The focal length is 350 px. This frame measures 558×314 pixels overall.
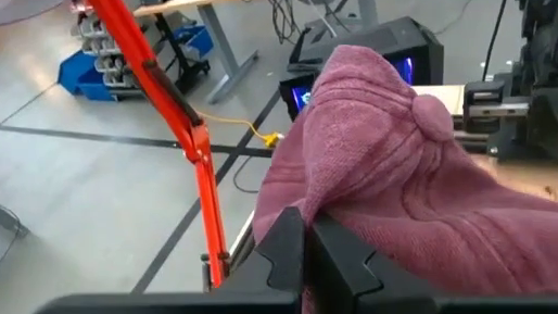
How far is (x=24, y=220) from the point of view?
2.409m

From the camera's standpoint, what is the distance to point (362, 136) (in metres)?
0.116

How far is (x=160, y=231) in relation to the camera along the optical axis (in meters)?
1.940

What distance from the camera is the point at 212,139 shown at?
2.459 m

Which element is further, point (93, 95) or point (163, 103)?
point (93, 95)

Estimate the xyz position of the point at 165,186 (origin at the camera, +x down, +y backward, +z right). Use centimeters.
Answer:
(18.7, -222.8, -72.4)

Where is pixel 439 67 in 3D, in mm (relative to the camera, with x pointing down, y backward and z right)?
(-316, -1258, 569)

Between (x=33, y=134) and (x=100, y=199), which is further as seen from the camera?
(x=33, y=134)

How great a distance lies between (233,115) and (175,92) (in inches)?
90.42

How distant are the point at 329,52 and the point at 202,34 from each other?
243.9cm

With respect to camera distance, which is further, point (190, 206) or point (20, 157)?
point (20, 157)

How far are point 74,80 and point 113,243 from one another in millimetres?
2367

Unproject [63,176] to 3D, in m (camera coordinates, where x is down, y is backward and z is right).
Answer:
(0.152, -2.685, -1.673)

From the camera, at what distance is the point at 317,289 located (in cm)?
8.6

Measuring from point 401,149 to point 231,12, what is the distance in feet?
14.119

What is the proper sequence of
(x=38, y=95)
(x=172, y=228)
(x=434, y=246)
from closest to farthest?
(x=434, y=246) → (x=172, y=228) → (x=38, y=95)

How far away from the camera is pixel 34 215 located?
240.8 centimetres

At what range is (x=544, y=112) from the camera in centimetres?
30.1

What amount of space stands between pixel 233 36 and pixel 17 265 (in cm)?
269.0

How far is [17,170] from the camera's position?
9.779 feet

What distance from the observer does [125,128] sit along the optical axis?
2952 mm

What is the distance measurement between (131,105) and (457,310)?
3.511 metres

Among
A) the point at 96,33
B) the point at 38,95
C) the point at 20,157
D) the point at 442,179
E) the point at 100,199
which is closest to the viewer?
the point at 442,179
